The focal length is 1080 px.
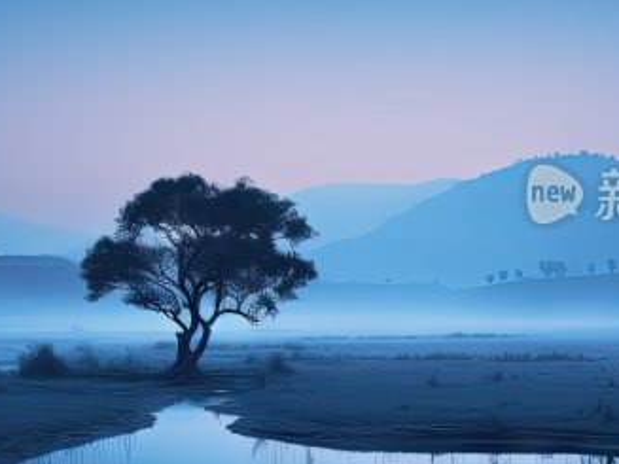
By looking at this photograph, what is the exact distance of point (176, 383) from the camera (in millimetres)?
53304

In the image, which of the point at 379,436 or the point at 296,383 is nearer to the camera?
the point at 379,436

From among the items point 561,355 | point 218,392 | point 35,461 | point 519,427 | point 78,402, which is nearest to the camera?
point 35,461

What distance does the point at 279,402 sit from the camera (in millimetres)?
42453

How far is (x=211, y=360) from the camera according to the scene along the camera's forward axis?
78.3m

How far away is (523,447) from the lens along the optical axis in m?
30.1

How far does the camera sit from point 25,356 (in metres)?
58.5

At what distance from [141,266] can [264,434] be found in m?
29.4

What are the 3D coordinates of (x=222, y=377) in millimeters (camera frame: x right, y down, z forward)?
(-4723, 7834, 58057)

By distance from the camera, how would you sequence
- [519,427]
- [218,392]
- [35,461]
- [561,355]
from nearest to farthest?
[35,461] < [519,427] < [218,392] < [561,355]

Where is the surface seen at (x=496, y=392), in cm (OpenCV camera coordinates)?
(731, 636, 4406)

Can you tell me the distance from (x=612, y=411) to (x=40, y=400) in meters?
20.4

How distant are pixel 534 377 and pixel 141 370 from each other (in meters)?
21.5

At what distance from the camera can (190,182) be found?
62.1 metres

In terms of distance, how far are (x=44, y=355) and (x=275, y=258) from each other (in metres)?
14.5

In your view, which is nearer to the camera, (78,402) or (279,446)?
(279,446)

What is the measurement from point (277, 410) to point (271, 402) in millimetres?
2984

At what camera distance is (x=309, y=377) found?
181 feet

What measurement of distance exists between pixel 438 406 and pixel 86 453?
14122 mm

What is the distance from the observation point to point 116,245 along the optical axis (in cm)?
6195

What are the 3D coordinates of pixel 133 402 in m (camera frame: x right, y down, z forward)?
(-7.14, 6.91, 43.40)

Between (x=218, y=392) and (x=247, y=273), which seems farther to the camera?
(x=247, y=273)

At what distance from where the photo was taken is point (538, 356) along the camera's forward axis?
73.5 metres
